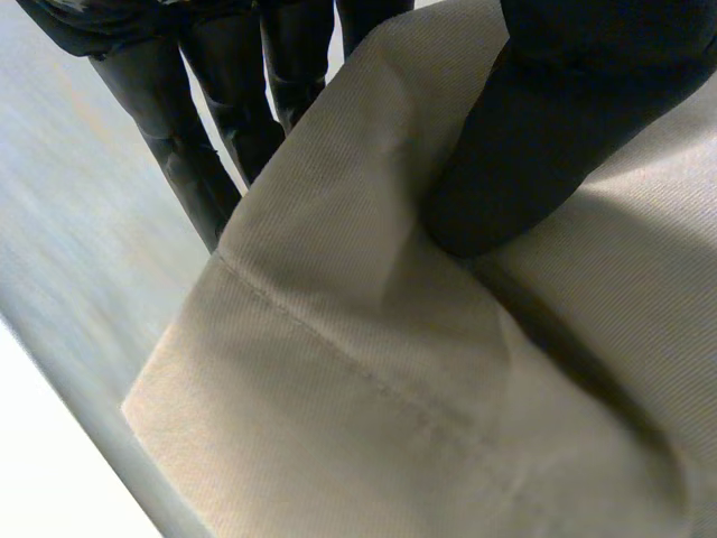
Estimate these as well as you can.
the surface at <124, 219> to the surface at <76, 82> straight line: 17.1 cm
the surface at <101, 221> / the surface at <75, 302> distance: 10.3 cm
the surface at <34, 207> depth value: 52.3 cm
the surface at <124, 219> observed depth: 53.1 cm
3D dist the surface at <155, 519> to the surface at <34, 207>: 41.0 cm
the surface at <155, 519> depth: 54.4 cm
